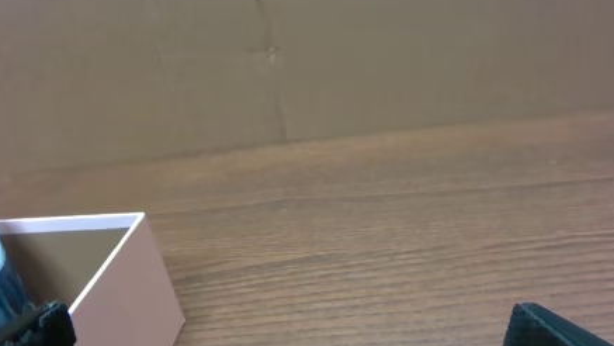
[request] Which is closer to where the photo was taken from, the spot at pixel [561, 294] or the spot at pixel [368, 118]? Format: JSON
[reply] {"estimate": "spot at pixel [561, 294]"}
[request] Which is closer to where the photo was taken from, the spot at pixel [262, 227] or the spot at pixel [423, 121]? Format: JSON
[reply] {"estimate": "spot at pixel [262, 227]"}
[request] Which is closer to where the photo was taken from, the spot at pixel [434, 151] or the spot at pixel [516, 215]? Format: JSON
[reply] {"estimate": "spot at pixel [516, 215]"}
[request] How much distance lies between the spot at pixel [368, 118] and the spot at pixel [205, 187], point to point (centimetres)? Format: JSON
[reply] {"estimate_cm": 23.5}
